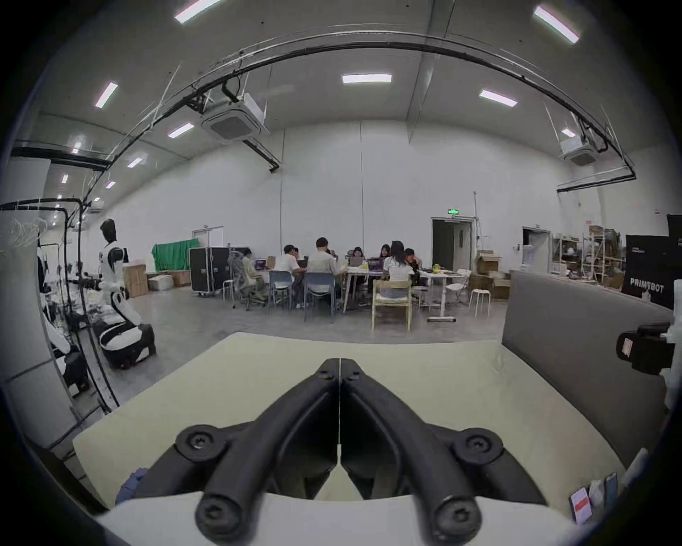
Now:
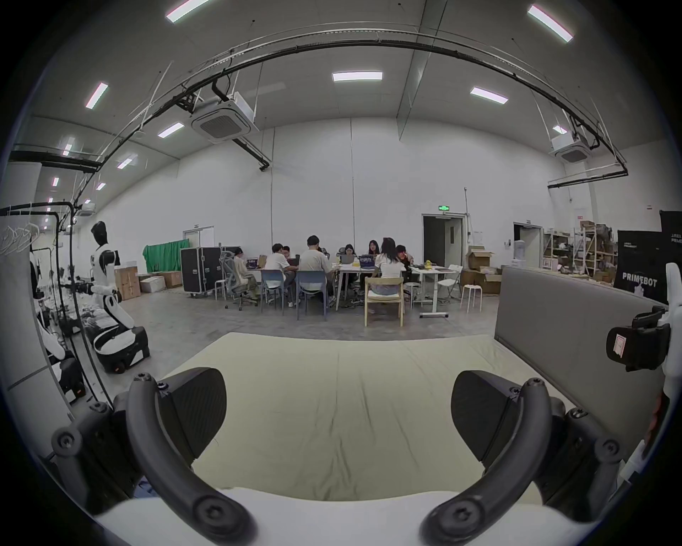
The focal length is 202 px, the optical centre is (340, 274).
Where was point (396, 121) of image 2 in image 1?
[405, 123]
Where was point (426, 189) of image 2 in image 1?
[436, 192]
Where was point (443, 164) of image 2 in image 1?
[453, 167]
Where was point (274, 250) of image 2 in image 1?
[286, 251]
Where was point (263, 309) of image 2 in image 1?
[270, 309]
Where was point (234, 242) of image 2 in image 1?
[243, 243]
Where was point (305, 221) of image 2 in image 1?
[314, 223]
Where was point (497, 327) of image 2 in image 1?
[505, 332]
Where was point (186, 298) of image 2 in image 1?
[194, 297]
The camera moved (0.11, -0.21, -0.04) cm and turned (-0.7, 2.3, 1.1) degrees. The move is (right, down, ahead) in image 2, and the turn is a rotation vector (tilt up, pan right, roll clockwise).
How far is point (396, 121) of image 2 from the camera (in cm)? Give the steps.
Match in image 1: (405, 123)
Lens distortion: too large to triangulate
Estimated depth ≈ 526.3 cm
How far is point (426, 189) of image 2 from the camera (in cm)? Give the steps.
Match in image 1: (436, 192)
Lens distortion: too large to triangulate
Estimated depth ≈ 555.5 cm
